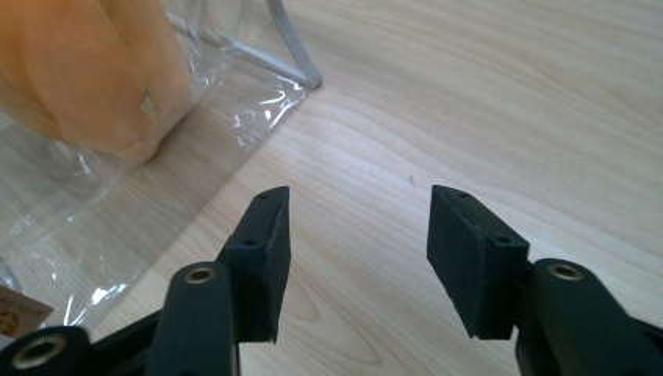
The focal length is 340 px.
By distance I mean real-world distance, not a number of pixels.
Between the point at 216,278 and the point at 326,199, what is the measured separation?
0.508 feet

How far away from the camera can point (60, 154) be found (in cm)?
26.2

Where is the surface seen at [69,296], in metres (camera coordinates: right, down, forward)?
(-0.161, 0.067, 0.208)

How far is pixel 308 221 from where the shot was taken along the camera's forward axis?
0.214 meters

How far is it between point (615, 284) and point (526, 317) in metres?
0.158

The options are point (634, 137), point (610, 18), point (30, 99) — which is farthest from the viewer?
point (610, 18)

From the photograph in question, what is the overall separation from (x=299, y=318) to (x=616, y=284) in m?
0.171

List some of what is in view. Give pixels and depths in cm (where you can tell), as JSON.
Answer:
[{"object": "clear bag", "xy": [118, 212]}, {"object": "small brown label", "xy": [17, 318], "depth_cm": 16.6}, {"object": "orange plush toy", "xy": [86, 71], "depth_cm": 17.9}]

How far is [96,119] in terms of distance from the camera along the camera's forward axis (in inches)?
7.85

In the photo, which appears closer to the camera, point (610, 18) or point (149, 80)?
point (149, 80)

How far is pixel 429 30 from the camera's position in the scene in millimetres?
280

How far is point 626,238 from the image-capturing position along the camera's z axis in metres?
0.189

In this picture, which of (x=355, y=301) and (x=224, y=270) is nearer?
(x=224, y=270)

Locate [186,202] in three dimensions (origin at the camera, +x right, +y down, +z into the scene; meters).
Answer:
(-0.098, 0.010, 0.230)

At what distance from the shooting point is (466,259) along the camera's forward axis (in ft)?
0.259

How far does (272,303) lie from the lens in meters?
0.075

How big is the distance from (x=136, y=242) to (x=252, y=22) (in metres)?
0.213

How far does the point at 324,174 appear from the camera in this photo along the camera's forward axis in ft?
0.749
